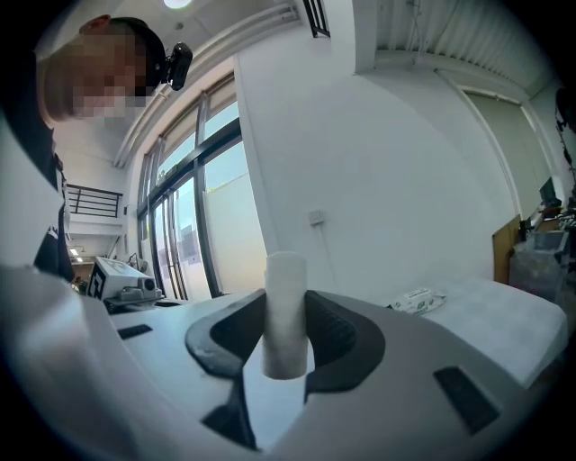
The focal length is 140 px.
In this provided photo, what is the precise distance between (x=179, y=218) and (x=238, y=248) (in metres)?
1.216

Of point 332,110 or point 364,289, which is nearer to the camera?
point 364,289

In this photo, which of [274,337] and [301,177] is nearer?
[274,337]

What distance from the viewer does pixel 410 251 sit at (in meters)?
0.633

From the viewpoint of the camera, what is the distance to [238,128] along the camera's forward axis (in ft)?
4.484

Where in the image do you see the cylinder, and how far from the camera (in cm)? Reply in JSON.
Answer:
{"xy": [285, 310], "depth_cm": 9.5}

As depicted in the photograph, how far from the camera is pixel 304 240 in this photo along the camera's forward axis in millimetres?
832

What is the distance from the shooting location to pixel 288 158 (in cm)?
89.6

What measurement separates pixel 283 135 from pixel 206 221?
4.361ft

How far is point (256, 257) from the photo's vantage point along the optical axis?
1.298 meters

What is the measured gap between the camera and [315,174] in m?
0.834

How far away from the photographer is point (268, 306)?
0.095 metres

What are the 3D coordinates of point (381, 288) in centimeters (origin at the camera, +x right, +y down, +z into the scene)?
(54.8, 36.4, 67.2)

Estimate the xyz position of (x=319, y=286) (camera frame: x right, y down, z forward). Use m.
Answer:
(0.188, 0.367, 0.783)

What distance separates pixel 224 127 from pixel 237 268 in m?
1.780

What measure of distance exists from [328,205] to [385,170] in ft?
1.407

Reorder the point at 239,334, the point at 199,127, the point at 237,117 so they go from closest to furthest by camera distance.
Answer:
the point at 239,334 → the point at 237,117 → the point at 199,127

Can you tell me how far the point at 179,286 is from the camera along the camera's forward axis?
1.640 m
